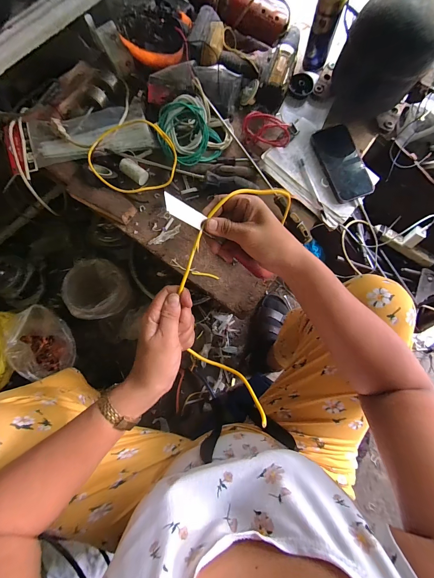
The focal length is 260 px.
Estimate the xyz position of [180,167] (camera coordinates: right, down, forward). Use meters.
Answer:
(-0.073, -0.248, 0.529)

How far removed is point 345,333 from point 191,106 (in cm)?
48.1

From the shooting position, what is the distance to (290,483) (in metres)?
0.243

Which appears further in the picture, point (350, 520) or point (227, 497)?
point (227, 497)

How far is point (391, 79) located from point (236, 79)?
11.55 inches

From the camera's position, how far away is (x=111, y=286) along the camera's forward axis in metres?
0.675

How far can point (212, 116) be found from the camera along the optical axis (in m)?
0.539

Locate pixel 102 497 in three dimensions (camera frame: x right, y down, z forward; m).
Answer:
(-0.162, 0.294, 0.367)

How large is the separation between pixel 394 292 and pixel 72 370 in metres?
0.637

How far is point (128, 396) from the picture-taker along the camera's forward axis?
282mm

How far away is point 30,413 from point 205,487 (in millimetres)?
258

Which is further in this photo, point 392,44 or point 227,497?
point 392,44

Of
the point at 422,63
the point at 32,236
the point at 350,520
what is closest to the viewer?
the point at 350,520

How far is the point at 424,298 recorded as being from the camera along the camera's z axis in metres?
0.695

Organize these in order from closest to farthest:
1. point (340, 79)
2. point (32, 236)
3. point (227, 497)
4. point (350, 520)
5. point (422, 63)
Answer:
point (350, 520) < point (227, 497) < point (422, 63) < point (340, 79) < point (32, 236)

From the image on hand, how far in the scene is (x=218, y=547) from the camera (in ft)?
0.661

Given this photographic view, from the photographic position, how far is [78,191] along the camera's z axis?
49.8 centimetres

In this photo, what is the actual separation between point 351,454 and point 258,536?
0.307 m

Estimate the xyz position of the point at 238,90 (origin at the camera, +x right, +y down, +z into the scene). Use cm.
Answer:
(4.6, -42.9, 56.2)

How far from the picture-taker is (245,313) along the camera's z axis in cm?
51.0

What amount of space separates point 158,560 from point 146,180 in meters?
0.555

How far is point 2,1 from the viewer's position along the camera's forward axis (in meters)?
0.452
